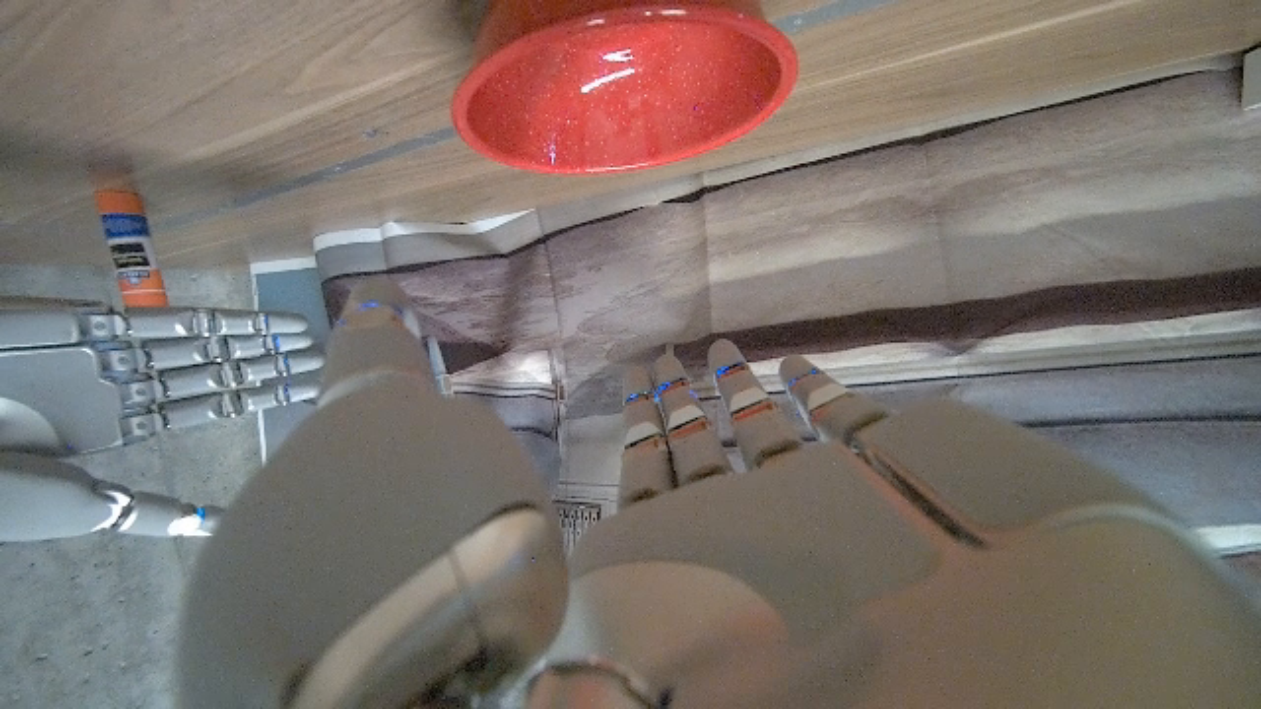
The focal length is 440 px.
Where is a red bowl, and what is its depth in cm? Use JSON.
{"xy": [615, 89], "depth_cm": 25.0}
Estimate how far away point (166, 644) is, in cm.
69.3
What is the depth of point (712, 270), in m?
0.509
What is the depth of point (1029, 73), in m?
0.364
